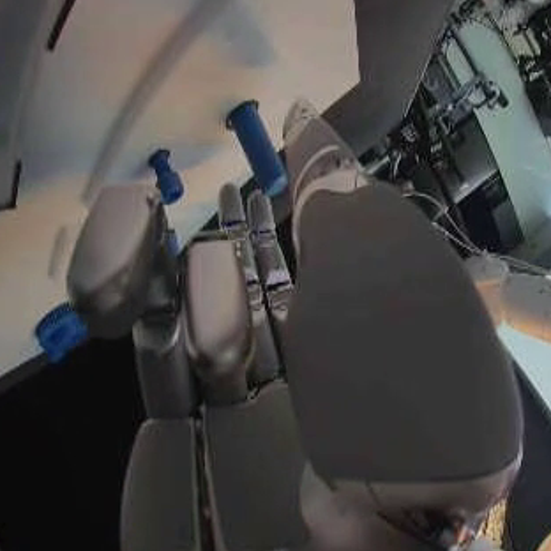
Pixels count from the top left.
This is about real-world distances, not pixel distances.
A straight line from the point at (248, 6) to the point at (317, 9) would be 41 mm long.
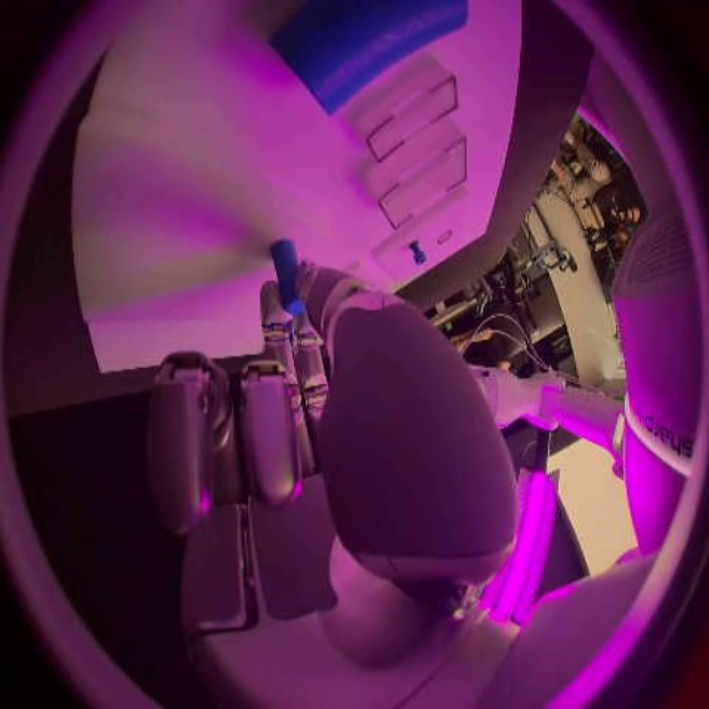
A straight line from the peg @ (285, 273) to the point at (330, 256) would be 71 mm long.
